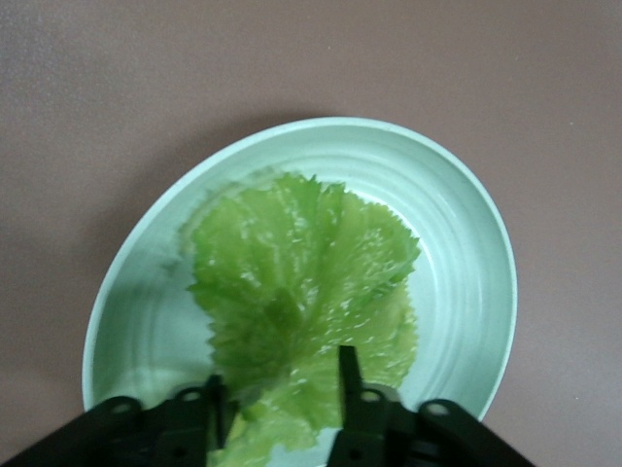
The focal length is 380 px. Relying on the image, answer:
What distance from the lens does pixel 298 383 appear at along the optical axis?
0.148 meters

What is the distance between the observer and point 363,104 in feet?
0.570

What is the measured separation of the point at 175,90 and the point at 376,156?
0.085m

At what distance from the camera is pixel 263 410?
0.146m

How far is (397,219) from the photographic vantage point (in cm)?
17.0

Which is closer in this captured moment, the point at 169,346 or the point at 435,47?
the point at 169,346

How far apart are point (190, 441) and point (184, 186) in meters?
0.075

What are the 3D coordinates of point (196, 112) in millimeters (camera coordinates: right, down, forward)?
(-47, -50, 150)

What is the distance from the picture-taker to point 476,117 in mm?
197

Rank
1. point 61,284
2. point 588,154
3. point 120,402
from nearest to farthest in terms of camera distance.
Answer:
point 120,402, point 61,284, point 588,154

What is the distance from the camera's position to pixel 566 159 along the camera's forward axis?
0.225m

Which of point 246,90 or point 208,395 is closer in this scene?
point 208,395

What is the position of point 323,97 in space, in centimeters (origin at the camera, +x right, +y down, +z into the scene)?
(0.4, -6.2, 16.6)

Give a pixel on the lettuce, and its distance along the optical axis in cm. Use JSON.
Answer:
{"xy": [300, 292], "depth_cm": 14.7}

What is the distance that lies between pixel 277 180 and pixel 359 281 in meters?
0.052

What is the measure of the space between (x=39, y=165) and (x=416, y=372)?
194 mm

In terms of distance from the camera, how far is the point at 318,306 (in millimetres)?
148

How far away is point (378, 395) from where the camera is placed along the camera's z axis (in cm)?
11.8
